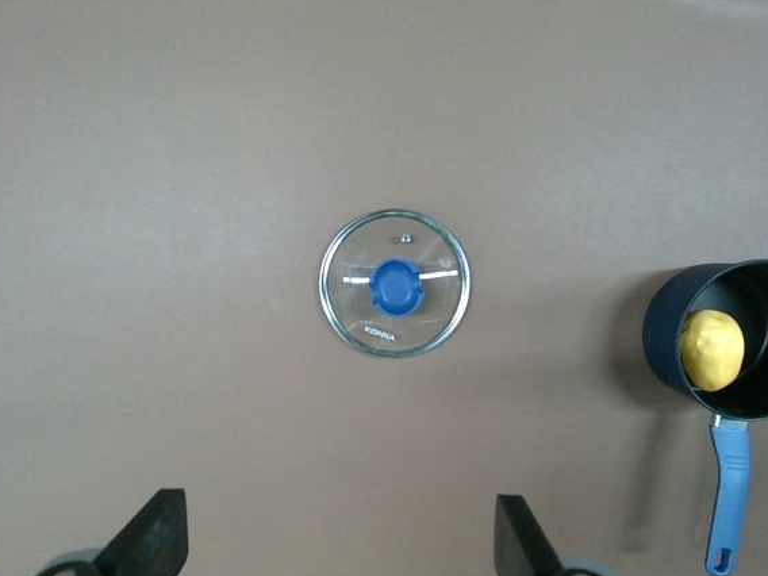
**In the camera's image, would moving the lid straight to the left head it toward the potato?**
no

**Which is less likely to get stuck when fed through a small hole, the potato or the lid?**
the potato

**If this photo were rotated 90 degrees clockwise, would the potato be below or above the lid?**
below

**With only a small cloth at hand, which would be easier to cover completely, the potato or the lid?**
the potato

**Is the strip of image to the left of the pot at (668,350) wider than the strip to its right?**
yes

